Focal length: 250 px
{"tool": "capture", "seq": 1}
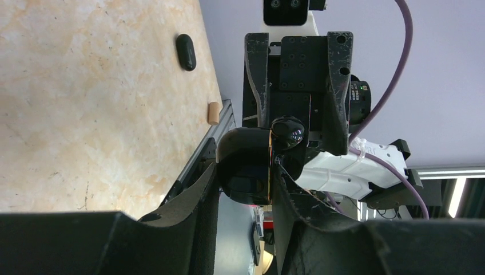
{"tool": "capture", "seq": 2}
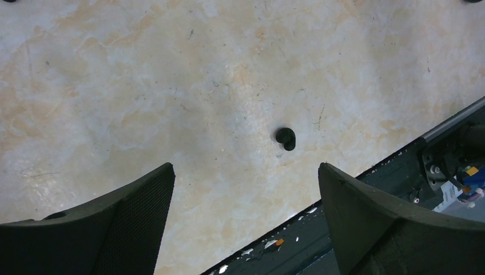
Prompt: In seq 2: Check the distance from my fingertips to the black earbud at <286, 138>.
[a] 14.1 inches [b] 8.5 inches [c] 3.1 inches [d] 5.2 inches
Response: [d] 5.2 inches

